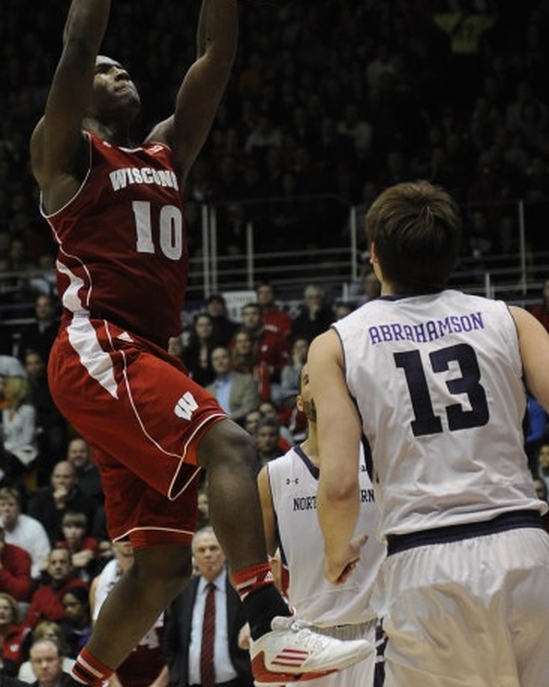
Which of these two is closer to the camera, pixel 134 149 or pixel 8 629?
pixel 134 149

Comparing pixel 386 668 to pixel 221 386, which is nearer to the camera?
pixel 386 668

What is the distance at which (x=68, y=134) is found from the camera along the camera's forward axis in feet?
20.2

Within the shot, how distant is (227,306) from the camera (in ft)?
60.7

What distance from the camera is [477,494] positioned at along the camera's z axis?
4.83m

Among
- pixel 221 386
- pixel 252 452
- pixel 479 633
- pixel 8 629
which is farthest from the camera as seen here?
pixel 221 386

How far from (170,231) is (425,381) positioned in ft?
5.76

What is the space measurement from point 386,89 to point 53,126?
15129mm

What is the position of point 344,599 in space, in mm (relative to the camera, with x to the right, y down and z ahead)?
(299, 1096, 7828)

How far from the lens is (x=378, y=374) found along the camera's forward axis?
491 cm

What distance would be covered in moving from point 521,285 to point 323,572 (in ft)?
32.2

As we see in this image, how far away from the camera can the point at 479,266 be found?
18367 millimetres

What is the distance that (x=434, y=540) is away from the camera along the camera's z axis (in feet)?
15.9

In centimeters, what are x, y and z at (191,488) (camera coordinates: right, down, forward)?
(-28, 49, 617)

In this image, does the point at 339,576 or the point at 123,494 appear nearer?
the point at 339,576

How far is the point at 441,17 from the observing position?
21.8 meters

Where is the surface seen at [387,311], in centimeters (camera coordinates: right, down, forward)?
(31, -9, 501)

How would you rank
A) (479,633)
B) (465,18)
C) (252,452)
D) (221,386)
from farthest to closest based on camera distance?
(465,18) > (221,386) > (252,452) > (479,633)

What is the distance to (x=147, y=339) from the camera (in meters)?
6.26

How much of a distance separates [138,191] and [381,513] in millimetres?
1858

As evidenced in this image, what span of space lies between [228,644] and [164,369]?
6042 millimetres

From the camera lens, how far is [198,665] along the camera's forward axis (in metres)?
11.8

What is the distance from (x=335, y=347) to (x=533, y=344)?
0.54m
